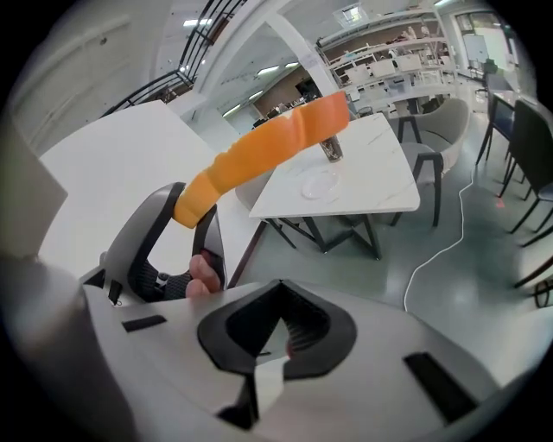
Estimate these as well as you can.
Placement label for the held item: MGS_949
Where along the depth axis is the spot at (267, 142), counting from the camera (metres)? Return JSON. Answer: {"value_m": 0.057}
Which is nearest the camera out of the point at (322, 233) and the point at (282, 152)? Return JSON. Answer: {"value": "point at (282, 152)"}
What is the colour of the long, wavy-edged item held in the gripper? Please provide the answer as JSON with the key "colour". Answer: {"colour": "orange"}
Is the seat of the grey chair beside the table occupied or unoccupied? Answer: The seat of the grey chair is unoccupied.
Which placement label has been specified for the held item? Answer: The placement label specified for the held item is MGS_949.
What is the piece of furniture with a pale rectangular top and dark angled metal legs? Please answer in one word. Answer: Table
